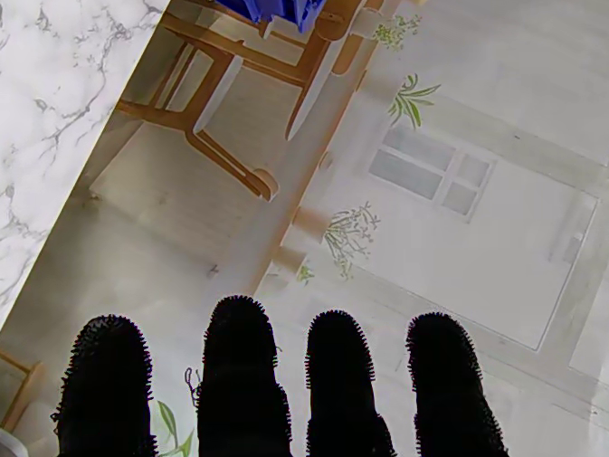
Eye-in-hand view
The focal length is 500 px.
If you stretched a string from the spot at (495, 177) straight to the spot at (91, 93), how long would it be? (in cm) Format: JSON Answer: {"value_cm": 48}
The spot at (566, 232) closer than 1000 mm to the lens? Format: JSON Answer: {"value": true}
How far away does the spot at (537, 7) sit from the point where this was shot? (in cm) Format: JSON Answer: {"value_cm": 70}
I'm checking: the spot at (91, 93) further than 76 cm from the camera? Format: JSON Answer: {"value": false}
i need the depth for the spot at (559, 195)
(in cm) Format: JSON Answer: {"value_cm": 63}
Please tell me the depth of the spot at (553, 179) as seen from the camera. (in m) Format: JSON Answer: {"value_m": 0.63}
